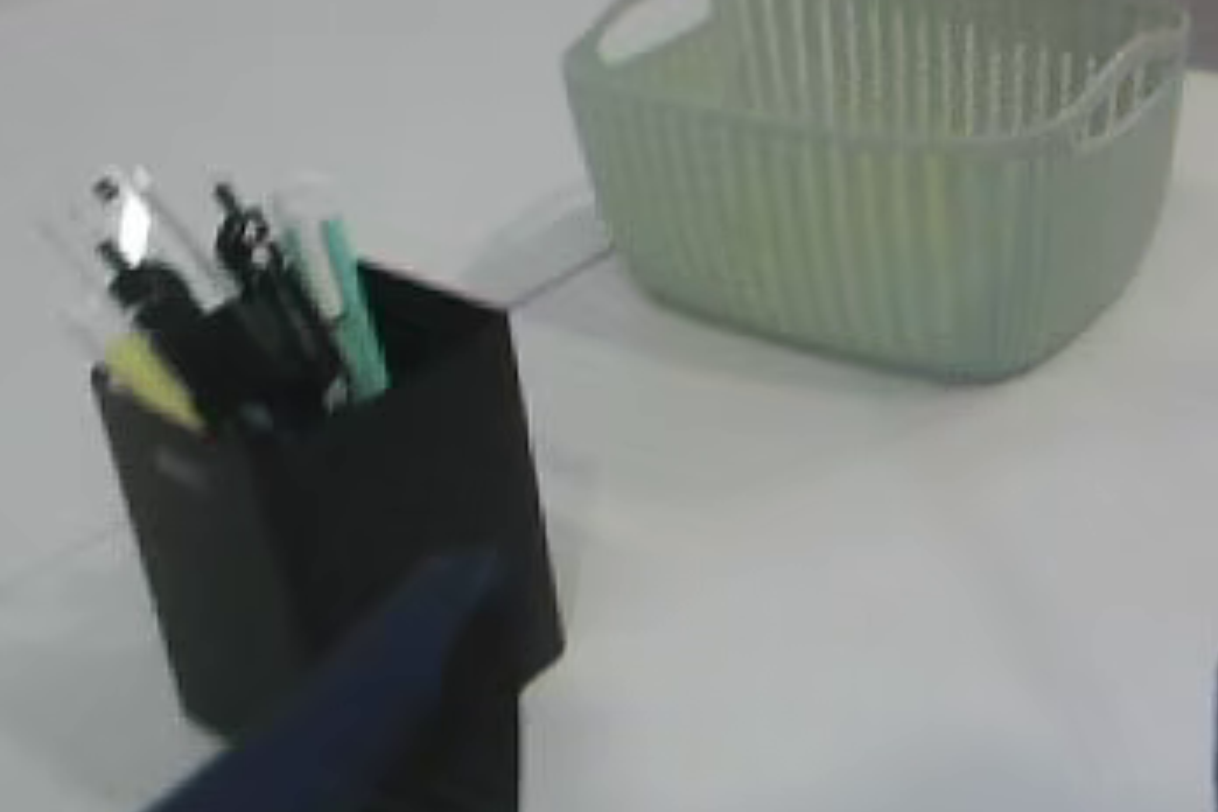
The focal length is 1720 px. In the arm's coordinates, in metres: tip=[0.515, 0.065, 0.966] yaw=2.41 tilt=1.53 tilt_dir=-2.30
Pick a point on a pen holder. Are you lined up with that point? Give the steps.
Pen holder: pixel (330, 484)
Spot straight below the gripper: below the picture
Offset right in the picture ≈ -0.123 m
Offset up in the picture ≈ 0.235 m
Picture right, in the arm's axes = (cos(yaw), sin(yaw)) = (cos(2.41), sin(2.41)) = (-0.744, 0.668)
Picture up, in the arm's axes = (-sin(yaw), cos(yaw)) = (-0.668, -0.744)
Move = offset right * picture right + offset up * picture up = -0.123 * (-0.744, 0.668) + 0.235 * (-0.668, -0.744) = (-0.065, -0.257) m
Target = tip + move = (0.515, 0.065) + (-0.065, -0.257) = (0.450, -0.192) m
Length of the move = sqrt((-0.065)^2 + (-0.257)^2) = 0.265 m
Lined up (within 0.02 m)? 0.265 >= 0.02, so no
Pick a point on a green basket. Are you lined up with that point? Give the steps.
Green basket: pixel (883, 155)
Spot straight below the gripper: below the picture
Offset right in the picture ≈ 0.005 m
Offset up in the picture ≈ 0.400 m
Picture right, in the arm's axes = (cos(yaw), sin(yaw)) = (cos(2.41), sin(2.41)) = (-0.744, 0.668)
Picture up, in the arm's axes = (-sin(yaw), cos(yaw)) = (-0.668, -0.744)
Move = offset right * picture right + offset up * picture up = 0.005 * (-0.744, 0.668) + 0.400 * (-0.668, -0.744) = (-0.271, -0.294) m
Target = tip + move = (0.515, 0.065) + (-0.271, -0.294) = (0.244, -0.229) m
Length of the move = sqrt((-0.271)^2 + (-0.294)^2) = 0.400 m
Lined up (within 0.02 m)? 0.400 >= 0.02, so no
